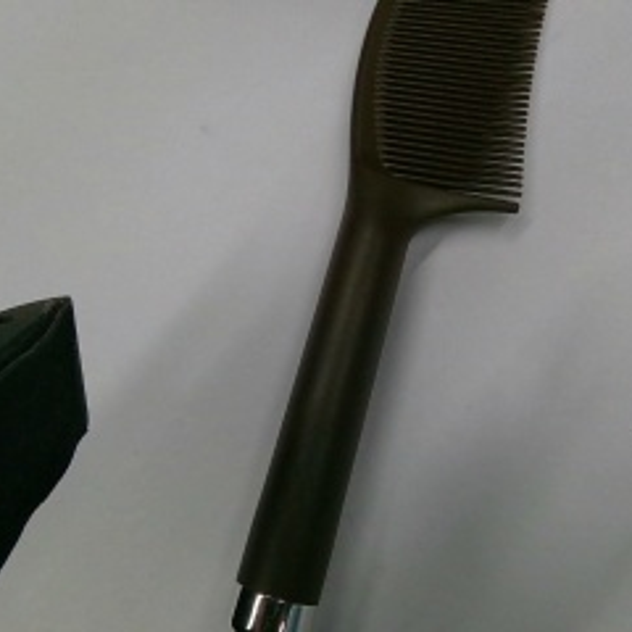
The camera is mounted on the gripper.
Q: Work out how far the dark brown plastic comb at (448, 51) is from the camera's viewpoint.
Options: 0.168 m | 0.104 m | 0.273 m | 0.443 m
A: 0.168 m
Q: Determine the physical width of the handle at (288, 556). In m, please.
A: 0.017 m
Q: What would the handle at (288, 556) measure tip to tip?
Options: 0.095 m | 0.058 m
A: 0.095 m
